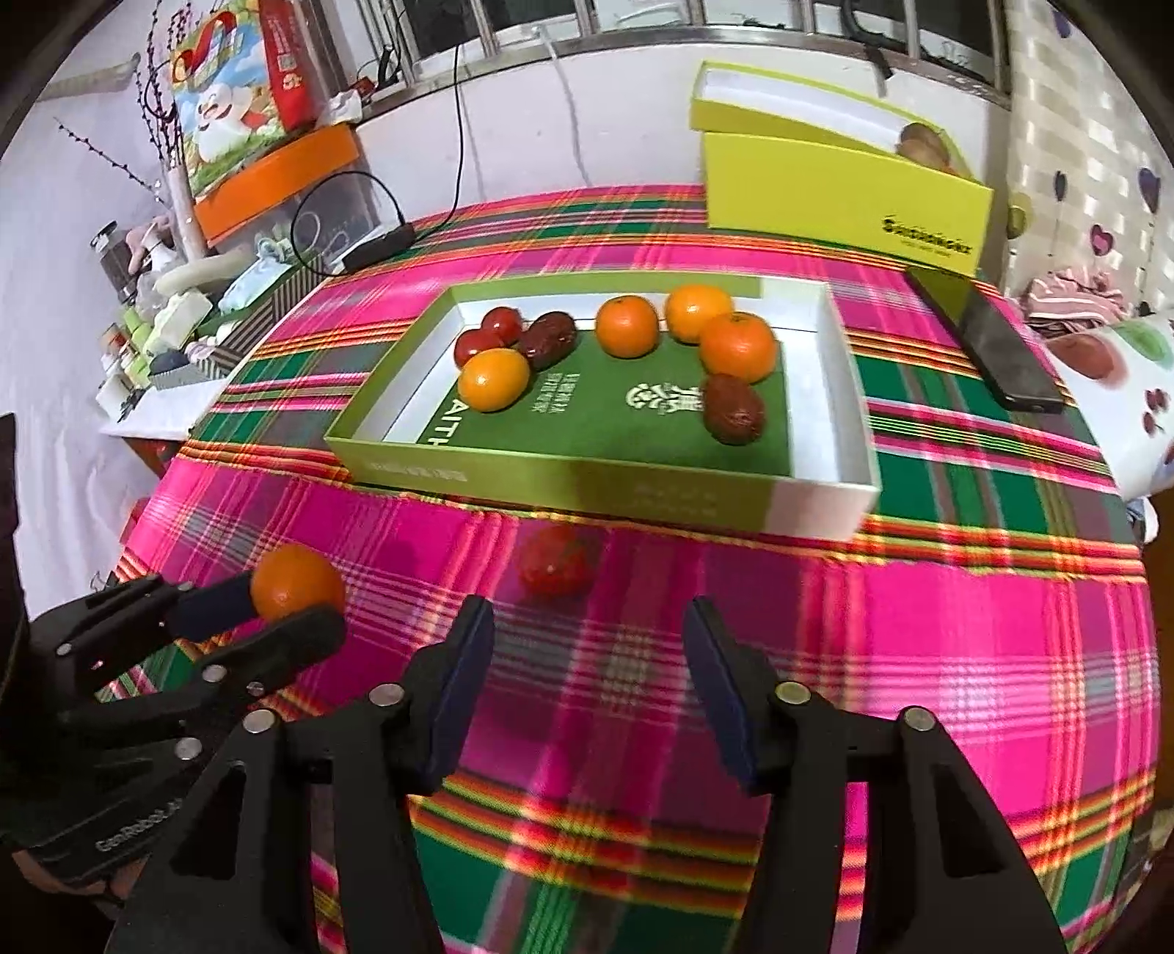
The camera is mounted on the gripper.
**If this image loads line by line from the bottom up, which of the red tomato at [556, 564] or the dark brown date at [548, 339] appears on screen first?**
the red tomato

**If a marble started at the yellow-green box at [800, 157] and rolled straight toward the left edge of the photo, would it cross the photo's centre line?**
yes

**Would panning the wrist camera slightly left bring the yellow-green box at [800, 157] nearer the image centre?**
no

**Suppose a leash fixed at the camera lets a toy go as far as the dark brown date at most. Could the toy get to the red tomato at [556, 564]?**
yes

